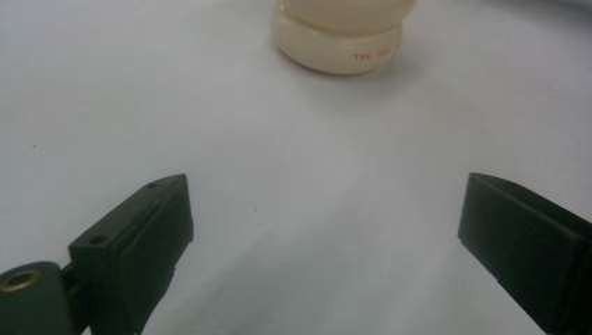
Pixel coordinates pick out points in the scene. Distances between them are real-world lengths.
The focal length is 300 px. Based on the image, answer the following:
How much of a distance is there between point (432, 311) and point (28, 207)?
18.7 centimetres

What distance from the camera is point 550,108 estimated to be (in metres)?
0.230

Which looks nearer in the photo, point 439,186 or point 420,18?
point 439,186

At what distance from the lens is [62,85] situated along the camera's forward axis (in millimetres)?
189

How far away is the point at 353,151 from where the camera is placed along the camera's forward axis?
0.181m

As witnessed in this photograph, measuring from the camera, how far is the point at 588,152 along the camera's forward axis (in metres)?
0.202

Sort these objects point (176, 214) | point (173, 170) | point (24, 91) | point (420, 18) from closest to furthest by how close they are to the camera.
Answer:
point (176, 214) → point (173, 170) → point (24, 91) → point (420, 18)

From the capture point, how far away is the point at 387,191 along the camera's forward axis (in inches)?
6.51

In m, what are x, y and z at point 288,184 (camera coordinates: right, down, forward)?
(-0.004, 0.009, 0.161)

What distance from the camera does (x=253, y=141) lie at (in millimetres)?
178

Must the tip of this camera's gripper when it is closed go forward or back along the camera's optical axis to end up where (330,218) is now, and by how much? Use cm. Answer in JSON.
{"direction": "forward", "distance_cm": 3.8}

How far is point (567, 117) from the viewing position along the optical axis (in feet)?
0.736

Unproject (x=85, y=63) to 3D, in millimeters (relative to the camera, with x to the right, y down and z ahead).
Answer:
(-143, -71, 205)

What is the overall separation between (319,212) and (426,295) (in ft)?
0.198

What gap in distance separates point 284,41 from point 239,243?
148mm

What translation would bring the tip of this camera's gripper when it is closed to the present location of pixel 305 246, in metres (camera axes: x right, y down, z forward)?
(-0.005, 0.029, 0.028)

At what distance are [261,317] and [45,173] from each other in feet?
0.422

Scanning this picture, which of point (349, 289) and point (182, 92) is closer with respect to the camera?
point (349, 289)

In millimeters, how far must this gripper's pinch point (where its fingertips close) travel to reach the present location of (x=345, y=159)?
67

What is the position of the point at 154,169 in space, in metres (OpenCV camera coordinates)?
(-0.075, 0.001, 0.159)

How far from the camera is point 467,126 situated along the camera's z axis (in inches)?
8.13

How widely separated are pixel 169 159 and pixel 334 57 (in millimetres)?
125

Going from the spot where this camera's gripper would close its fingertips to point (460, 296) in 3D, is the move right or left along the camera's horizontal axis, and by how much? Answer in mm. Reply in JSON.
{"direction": "right", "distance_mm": 63}

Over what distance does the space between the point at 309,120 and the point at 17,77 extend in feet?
0.607

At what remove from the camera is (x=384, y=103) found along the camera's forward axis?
0.212 meters

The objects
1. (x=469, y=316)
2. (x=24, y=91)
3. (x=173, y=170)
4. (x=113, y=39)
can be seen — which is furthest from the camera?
(x=113, y=39)
